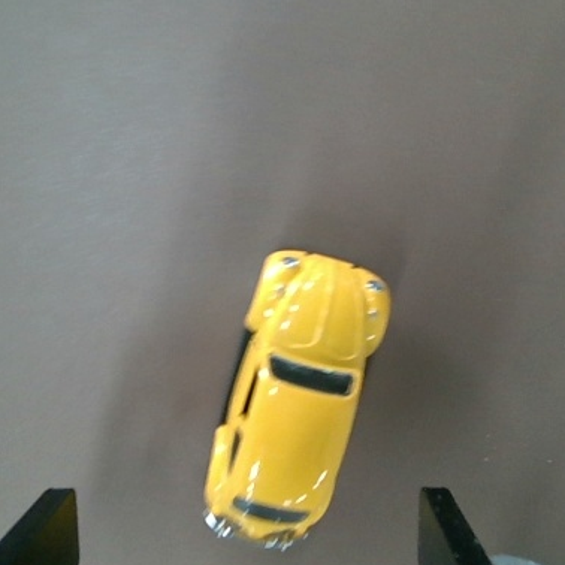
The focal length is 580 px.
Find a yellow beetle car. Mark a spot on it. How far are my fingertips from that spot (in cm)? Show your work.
Where the fingertips would meet: at (249, 500), depth ≈ 16.4 cm
Yellow beetle car: at (319, 313), depth ≈ 19.2 cm
Forward = object depth - fingertip depth = 19.2 - 16.4 = 2.8 cm
Right of the fingertips ≈ 2.1 cm
Down from the fingertips ≈ -5.2 cm
Total distance = √(forward² + right² + down²) = √(2.8² + 2.1² + (-5.2)²) = 6.3 cm
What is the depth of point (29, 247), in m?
0.205
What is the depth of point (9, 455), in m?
0.214
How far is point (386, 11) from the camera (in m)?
0.206
